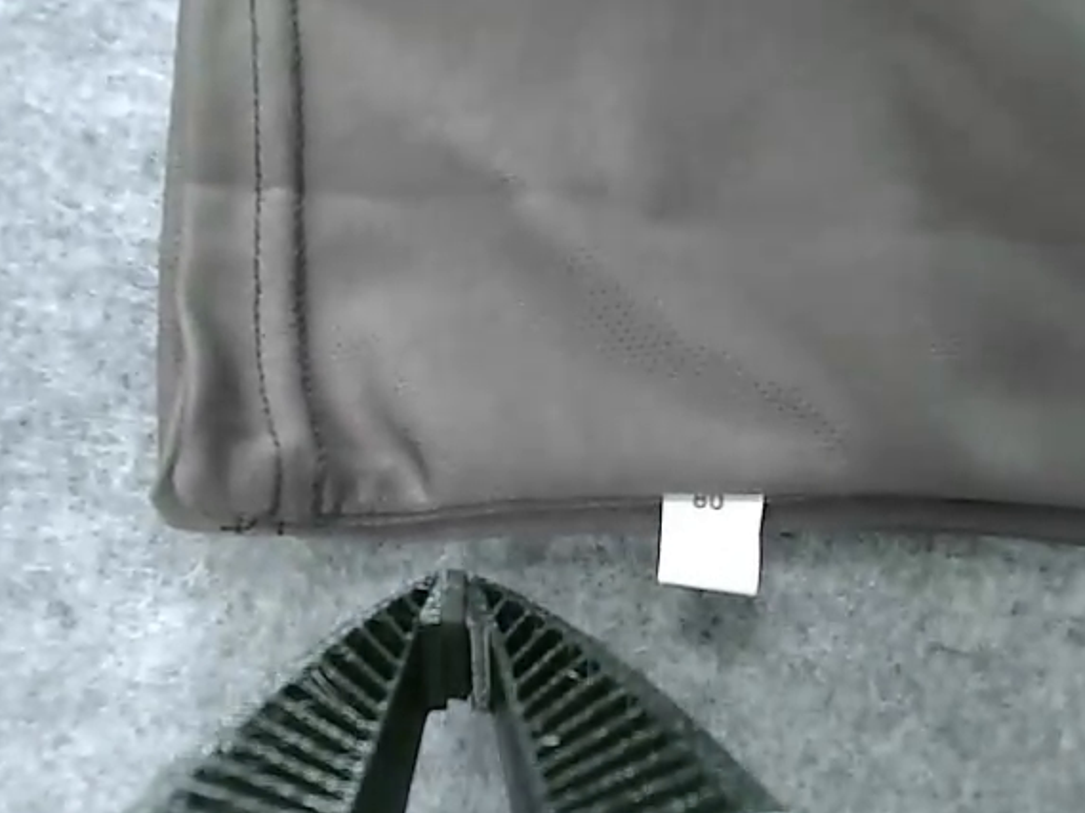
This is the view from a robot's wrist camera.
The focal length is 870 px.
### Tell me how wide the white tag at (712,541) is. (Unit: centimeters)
1.4 cm

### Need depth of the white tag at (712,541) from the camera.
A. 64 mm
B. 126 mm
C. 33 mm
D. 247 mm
B

